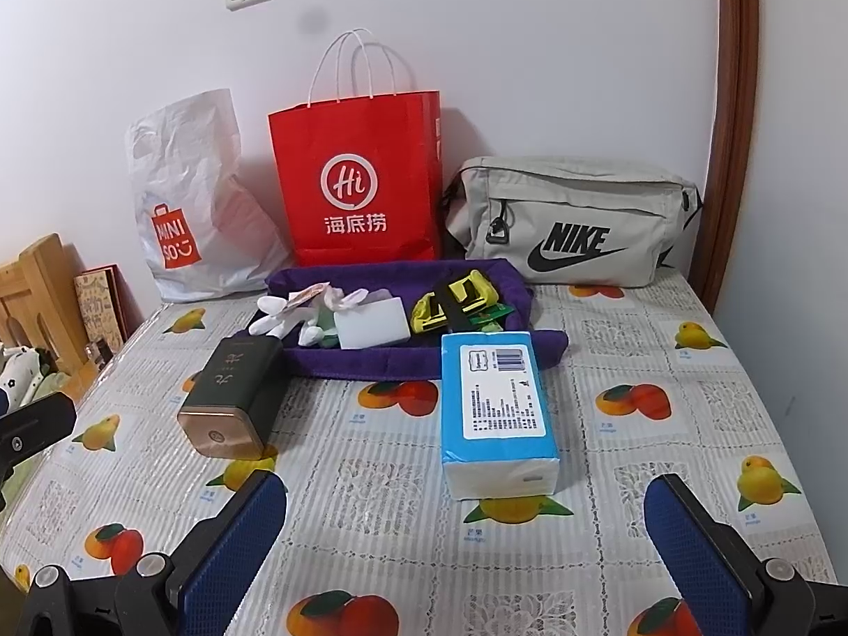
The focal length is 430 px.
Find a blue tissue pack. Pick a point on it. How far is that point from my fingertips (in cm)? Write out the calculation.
Where the fingertips would meet: pixel (469, 470), depth: about 12.9 cm
Blue tissue pack: pixel (497, 436), depth: about 32.4 cm
Forward = object depth - fingertip depth = 32.4 - 12.9 = 19.5 cm
Right of the fingertips: about 2.3 cm
Down from the fingertips: about 2.8 cm
Distance = sqrt(forward^2 + right^2 + down^2) = sqrt(19.5^2 + 2.3^2 + 2.8^2) = 19.8 cm
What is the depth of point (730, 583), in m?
0.062
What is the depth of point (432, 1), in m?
0.495
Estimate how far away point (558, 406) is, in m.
0.426
